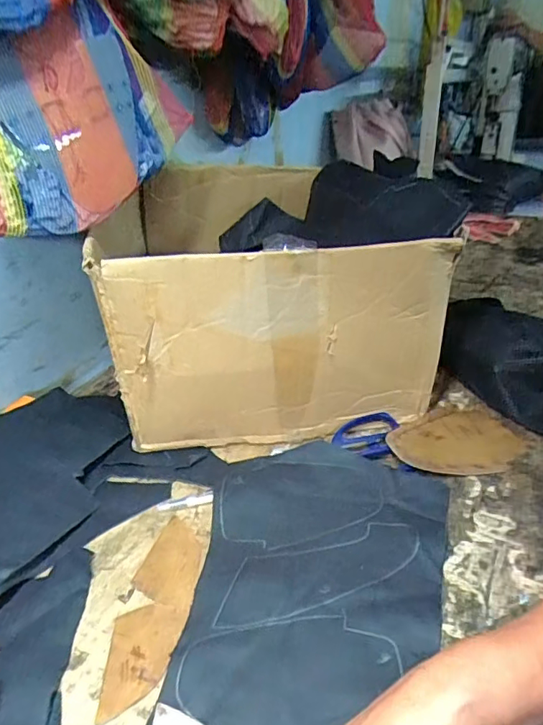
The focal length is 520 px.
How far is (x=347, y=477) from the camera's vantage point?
529 millimetres

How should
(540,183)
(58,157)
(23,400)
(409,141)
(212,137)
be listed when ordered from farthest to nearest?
(409,141)
(540,183)
(212,137)
(23,400)
(58,157)

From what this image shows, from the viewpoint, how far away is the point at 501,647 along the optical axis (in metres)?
0.271

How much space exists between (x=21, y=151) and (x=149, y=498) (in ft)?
1.124

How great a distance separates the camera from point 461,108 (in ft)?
5.963

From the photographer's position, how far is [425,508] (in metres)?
0.496

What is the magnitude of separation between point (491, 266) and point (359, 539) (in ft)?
2.373

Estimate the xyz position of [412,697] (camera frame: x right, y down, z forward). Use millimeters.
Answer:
(70, 165, 255)

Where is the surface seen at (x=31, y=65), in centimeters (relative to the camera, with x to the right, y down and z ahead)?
(-19.3, -23.9, 41.5)

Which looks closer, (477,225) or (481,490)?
(481,490)

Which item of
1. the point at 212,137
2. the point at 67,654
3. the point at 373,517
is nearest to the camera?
the point at 67,654

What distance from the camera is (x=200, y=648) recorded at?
39.2 centimetres

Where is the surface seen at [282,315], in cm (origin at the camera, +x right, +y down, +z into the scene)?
(1.1, -4.5, 49.3)

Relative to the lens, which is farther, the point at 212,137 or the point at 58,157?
the point at 212,137

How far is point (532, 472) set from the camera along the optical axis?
53.3cm

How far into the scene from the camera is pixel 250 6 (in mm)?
637

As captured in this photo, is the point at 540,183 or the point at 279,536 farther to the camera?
the point at 540,183

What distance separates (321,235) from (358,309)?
0.275 m

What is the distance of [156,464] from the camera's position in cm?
57.5

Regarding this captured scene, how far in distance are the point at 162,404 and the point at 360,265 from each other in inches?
9.69

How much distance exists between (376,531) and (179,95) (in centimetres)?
66.1

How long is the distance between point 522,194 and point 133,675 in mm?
1361

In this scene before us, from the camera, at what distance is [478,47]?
1.457 metres
